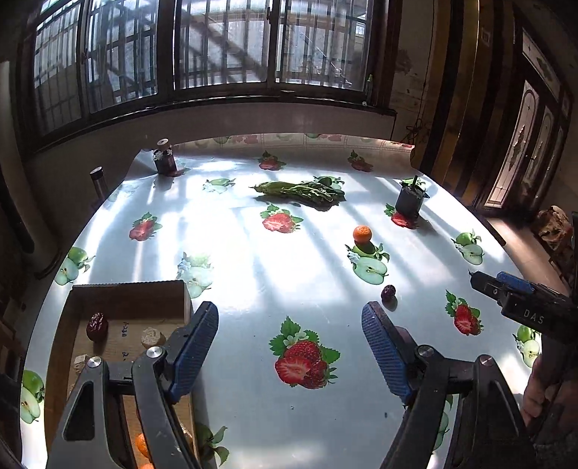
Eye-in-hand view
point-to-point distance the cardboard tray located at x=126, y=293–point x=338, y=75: 56.9in
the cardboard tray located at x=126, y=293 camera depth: 9.5in
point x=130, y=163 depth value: 43.6in
